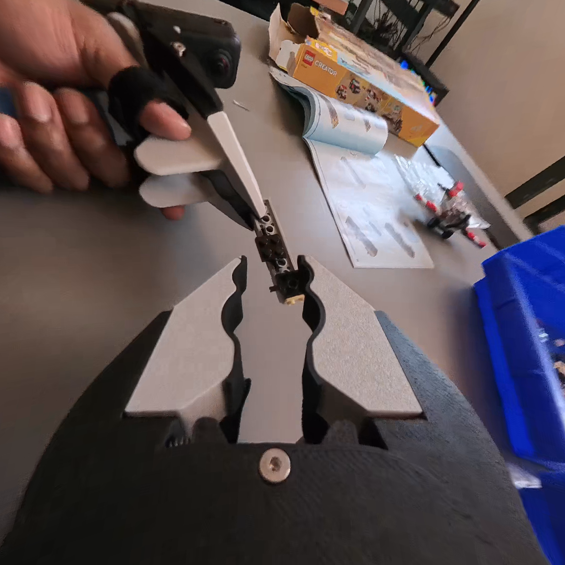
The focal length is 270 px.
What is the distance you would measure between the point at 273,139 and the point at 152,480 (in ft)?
1.128

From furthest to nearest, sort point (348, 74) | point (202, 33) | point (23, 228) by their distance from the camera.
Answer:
point (348, 74), point (202, 33), point (23, 228)

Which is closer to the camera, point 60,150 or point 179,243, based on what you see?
point 60,150

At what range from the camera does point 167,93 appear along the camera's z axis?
146 mm

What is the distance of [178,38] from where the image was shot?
0.152 metres

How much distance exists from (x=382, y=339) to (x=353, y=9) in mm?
4106

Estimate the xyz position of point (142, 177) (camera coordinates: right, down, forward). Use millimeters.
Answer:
(-105, -78, 194)

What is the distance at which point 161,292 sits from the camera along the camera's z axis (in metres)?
0.176

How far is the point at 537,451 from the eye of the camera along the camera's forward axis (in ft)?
0.685

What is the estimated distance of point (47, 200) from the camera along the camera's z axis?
0.174 metres

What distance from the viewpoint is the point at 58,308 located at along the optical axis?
0.147 meters

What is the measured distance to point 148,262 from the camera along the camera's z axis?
7.18 inches

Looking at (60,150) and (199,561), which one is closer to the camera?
(199,561)

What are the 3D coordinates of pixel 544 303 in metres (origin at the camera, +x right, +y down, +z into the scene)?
(0.326, 0.026, 0.342)

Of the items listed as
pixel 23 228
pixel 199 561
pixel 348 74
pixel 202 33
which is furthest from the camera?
pixel 348 74

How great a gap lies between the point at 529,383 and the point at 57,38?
39.6cm

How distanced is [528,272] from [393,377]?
34.6cm

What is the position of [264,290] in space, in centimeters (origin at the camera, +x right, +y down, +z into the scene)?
(-1.5, 0.7, 21.1)

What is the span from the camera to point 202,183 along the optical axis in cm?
18.8

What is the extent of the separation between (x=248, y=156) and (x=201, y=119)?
13.3cm

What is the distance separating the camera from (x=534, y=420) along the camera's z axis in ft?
0.716

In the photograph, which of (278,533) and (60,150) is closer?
(278,533)
